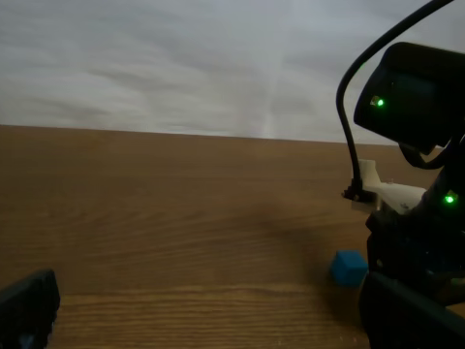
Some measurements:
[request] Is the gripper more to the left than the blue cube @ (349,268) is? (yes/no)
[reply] yes
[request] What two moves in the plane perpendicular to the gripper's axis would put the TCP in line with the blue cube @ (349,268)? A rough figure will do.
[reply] 14 cm right, then 16 cm down
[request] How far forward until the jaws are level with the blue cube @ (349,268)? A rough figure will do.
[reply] 19 cm
